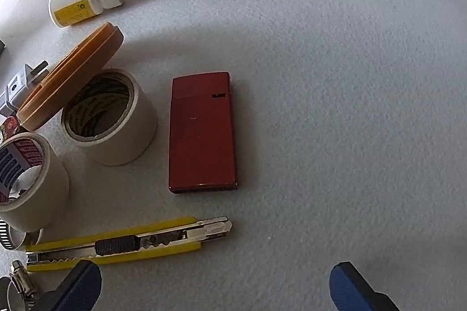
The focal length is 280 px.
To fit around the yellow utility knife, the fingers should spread 1.6 cm.
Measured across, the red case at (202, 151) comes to 3.3 cm.
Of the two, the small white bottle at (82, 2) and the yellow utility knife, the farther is the small white bottle.
